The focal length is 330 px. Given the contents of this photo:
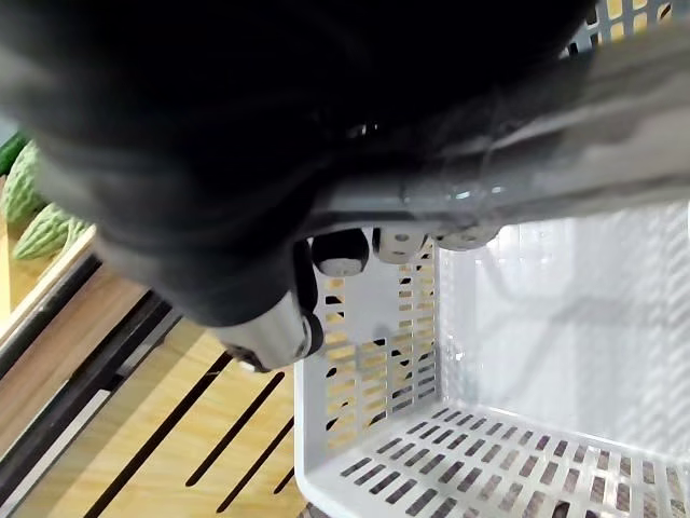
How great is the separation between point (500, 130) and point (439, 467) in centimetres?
26.7

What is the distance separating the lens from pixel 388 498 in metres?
0.222

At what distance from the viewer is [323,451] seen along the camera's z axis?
9.61 inches

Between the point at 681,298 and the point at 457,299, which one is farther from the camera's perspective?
the point at 457,299

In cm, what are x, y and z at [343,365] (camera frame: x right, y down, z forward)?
(0.5, 7.4, 25.6)

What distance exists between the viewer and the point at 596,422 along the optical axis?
0.897 feet

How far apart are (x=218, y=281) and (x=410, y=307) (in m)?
0.266

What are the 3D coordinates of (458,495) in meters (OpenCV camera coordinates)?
(0.084, 0.154, 0.223)

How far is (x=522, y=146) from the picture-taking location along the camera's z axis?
0.049 metres

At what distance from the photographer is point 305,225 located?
0.237 ft

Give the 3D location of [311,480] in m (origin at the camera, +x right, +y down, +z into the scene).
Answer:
(-0.018, 0.148, 0.231)

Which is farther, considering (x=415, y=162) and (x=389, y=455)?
(x=389, y=455)

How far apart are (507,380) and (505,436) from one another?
5.5 cm

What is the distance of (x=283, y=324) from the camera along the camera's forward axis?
0.088 m

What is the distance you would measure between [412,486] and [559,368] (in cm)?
17.0

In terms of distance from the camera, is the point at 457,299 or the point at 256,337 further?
the point at 457,299

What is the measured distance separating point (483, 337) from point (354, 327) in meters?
0.151

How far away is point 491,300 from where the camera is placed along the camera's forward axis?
322mm

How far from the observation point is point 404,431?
288 millimetres

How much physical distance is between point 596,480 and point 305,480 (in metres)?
0.208

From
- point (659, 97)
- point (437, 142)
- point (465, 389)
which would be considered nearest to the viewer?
point (659, 97)

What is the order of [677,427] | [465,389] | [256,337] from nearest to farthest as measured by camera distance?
1. [256,337]
2. [677,427]
3. [465,389]

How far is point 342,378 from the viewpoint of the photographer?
25.6 cm
